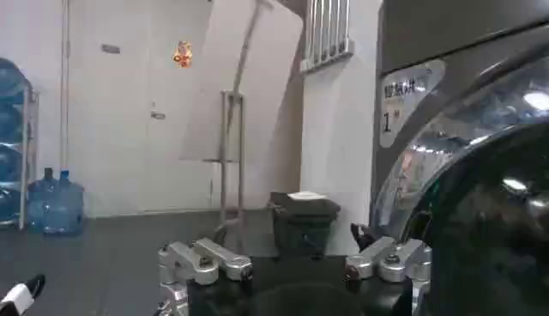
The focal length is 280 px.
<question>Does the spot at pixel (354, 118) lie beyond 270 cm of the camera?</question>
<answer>No.</answer>
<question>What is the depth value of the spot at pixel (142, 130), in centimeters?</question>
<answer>317.7 cm.</answer>
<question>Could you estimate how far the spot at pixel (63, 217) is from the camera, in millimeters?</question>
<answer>2321 mm.</answer>
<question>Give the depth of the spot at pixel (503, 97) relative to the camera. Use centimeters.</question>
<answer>28.9 cm.</answer>
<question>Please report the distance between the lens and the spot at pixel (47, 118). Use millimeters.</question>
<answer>2758 mm.</answer>
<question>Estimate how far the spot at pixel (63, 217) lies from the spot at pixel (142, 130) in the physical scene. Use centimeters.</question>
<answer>121.6 cm.</answer>
